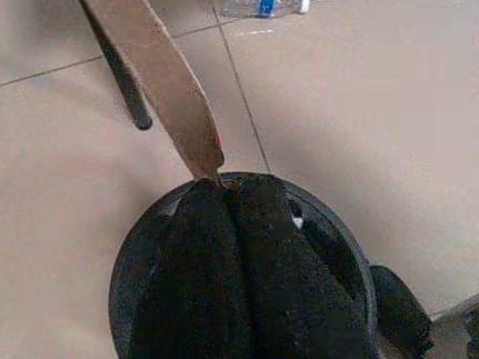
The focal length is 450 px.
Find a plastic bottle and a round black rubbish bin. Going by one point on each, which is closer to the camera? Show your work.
Plastic bottle: at (266, 1), depth ≈ 73.7 cm
Round black rubbish bin: at (325, 229), depth ≈ 46.0 cm
Comparison: 46.0 < 73.7
Closer: round black rubbish bin
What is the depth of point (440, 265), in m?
0.622
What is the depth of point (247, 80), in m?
0.717
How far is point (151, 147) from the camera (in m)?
0.706
